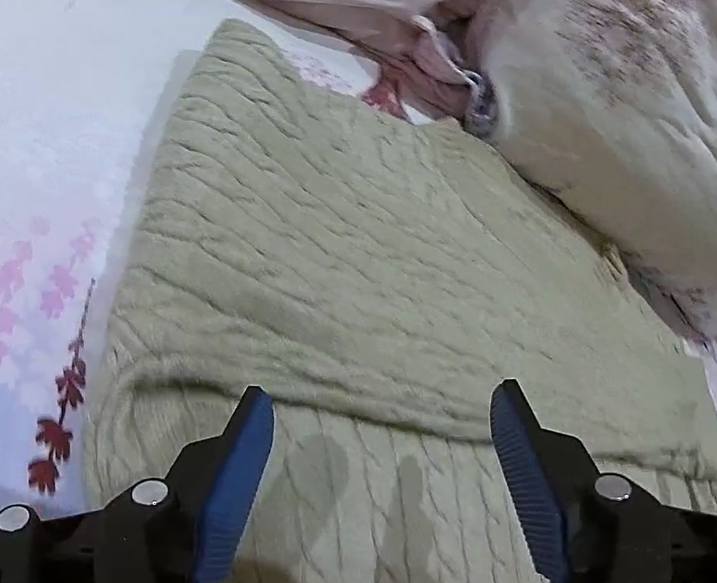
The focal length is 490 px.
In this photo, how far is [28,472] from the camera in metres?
0.097

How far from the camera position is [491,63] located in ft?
0.983

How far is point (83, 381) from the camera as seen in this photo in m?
0.118

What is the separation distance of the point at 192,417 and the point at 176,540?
0.053 meters

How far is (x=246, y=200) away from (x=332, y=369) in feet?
0.208

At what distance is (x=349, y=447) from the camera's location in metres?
0.152

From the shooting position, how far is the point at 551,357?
260 mm

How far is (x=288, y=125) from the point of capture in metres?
0.194

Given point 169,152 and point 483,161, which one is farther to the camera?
point 483,161

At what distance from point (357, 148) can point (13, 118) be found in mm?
157

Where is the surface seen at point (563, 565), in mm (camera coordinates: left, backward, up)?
(-32, -65, -44)

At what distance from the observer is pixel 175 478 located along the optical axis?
0.272ft

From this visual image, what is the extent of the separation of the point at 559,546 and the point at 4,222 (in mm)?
160

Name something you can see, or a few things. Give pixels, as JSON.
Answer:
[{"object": "beige cable-knit sweater", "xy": [355, 261]}]

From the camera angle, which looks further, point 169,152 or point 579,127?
point 579,127

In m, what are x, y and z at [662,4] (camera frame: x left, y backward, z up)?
(-0.197, -0.236, 0.187)

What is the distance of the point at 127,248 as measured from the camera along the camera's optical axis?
144mm

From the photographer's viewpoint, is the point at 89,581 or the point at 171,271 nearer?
the point at 89,581
